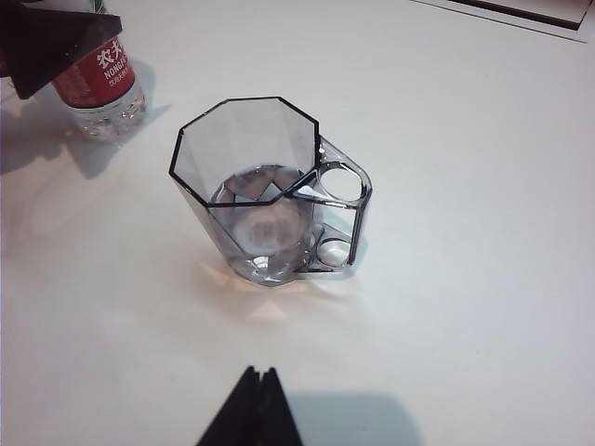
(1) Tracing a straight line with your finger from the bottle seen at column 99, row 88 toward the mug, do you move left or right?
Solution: Right
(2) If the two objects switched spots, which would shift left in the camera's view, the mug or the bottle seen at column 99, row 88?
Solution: The mug
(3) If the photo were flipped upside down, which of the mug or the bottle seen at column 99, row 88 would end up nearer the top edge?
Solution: The mug
